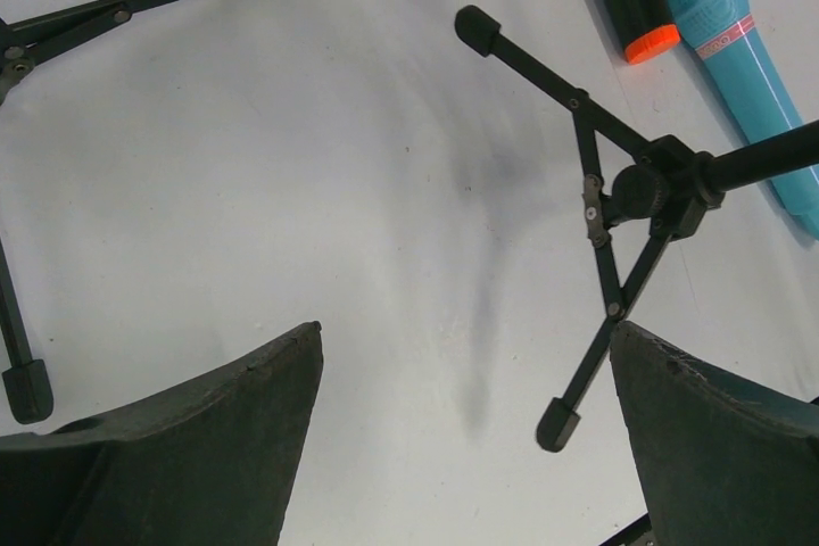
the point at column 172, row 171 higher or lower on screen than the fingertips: higher
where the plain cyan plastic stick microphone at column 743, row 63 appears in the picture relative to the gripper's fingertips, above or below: above
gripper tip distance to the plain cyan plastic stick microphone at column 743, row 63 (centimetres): 29.4
